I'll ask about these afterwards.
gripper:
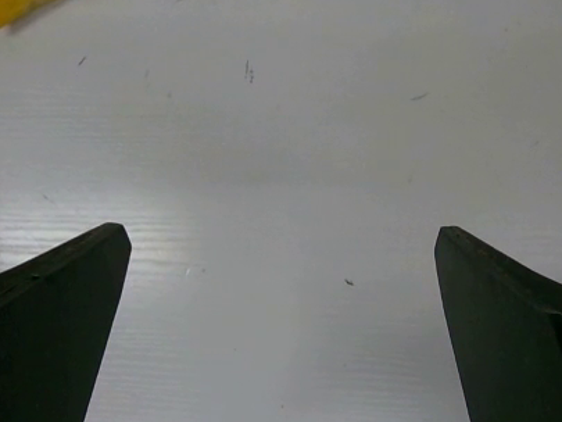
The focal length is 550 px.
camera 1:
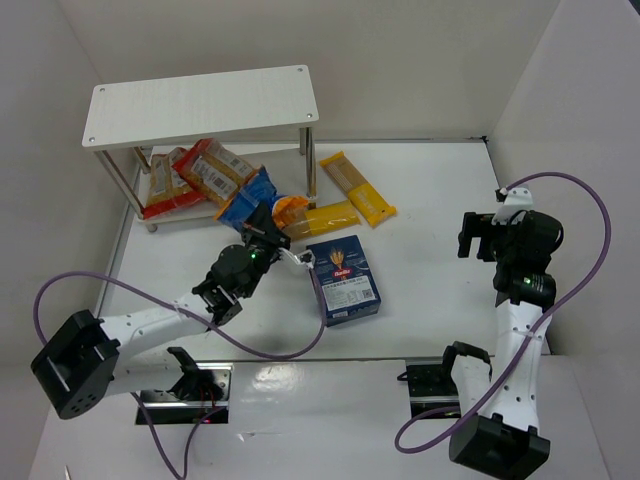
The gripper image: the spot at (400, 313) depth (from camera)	0.356 m
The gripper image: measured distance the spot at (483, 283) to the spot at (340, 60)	0.294 m
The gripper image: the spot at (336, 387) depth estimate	0.352 m
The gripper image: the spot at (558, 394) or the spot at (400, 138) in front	the spot at (558, 394)
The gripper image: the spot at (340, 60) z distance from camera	0.377 m
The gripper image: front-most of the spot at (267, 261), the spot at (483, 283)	the spot at (483, 283)
